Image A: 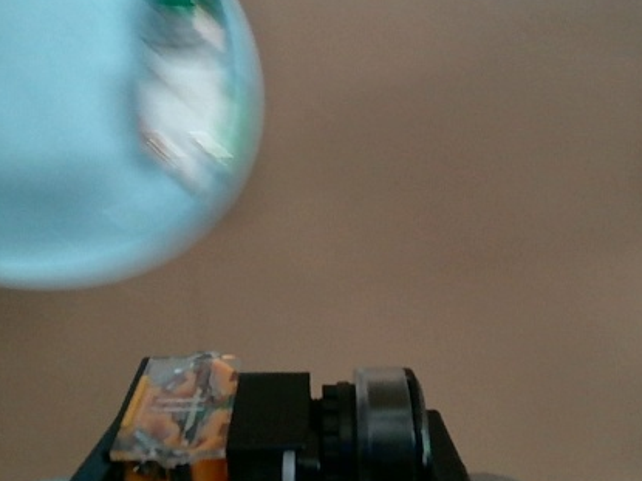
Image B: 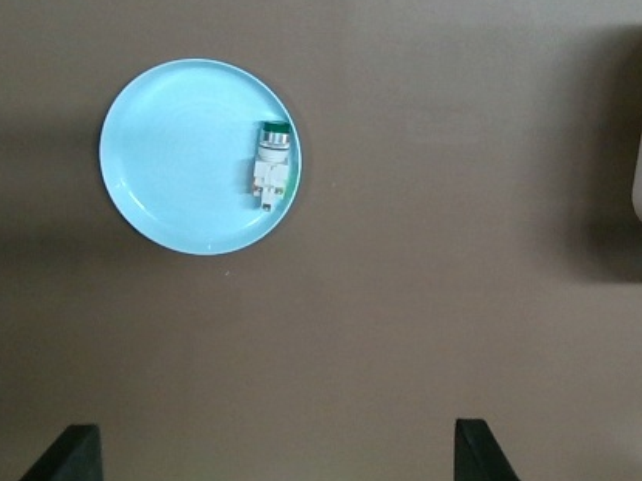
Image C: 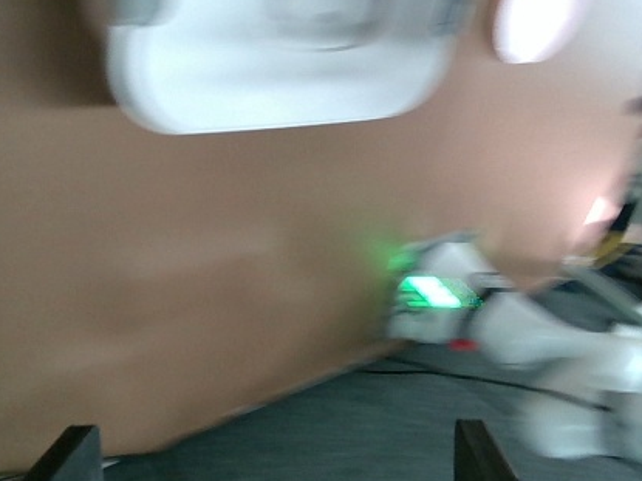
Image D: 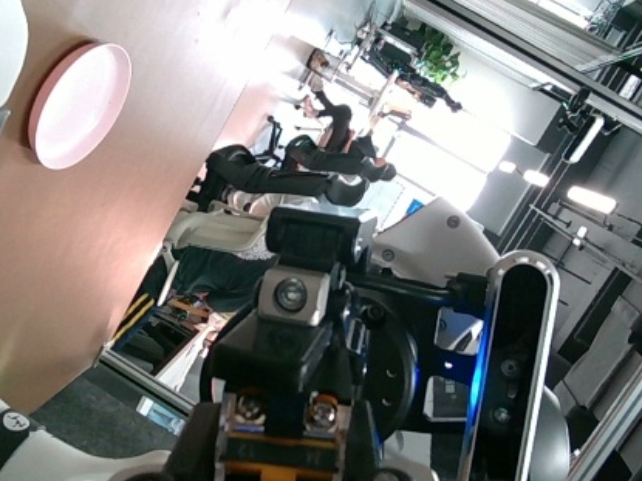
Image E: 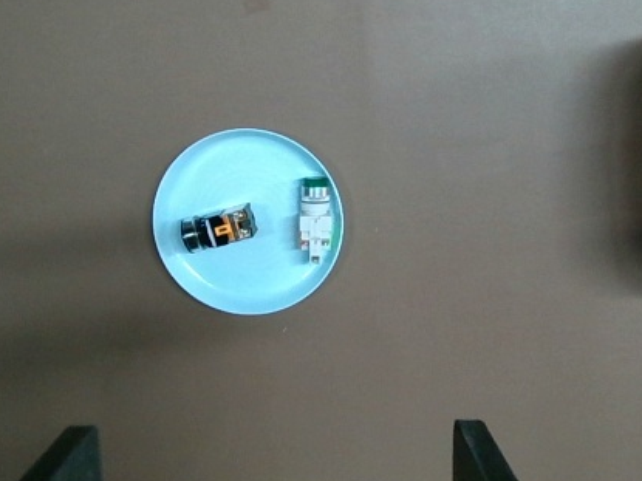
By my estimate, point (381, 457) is 663 mm from the camera.
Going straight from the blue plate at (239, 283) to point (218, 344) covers 72 mm.
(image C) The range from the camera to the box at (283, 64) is 492 mm.
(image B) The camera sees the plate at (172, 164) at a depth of 563 mm.
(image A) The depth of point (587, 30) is 278 mm.
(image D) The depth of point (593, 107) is 1372 mm.
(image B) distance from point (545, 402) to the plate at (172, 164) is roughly 476 mm
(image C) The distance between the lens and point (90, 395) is 799 mm.
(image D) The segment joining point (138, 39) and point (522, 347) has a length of 767 mm.
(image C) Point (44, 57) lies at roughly 519 mm from the camera.
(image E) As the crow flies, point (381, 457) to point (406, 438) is 34 mm.
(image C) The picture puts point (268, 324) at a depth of 955 mm.
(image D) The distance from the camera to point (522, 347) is 293 mm.
